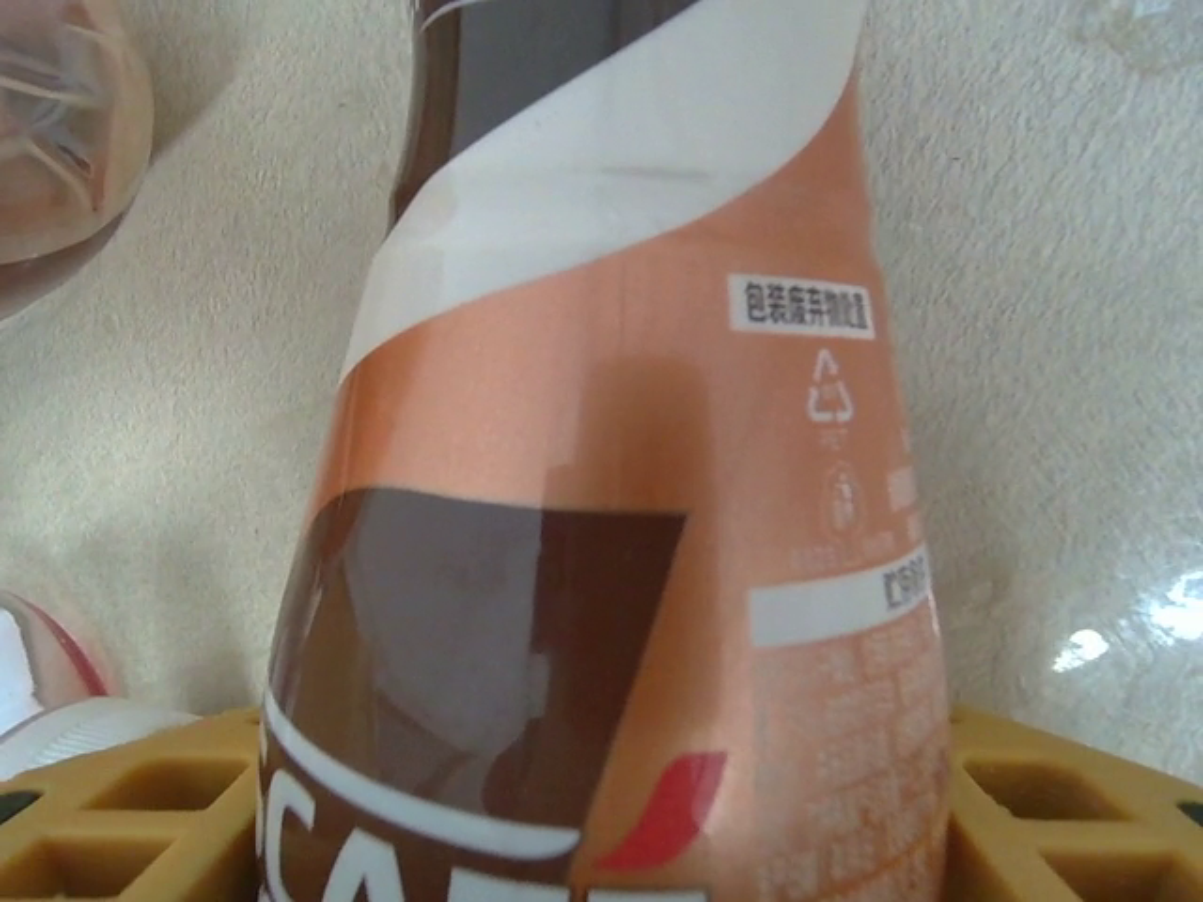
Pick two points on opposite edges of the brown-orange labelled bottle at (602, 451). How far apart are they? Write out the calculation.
Physical size ≈ 4.7 cm
Opposite edges: (326, 451), (908, 451)
Apparent size = 908 - 326 = 582 px
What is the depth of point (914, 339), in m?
0.080
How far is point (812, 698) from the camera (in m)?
0.051
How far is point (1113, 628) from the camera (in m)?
0.081
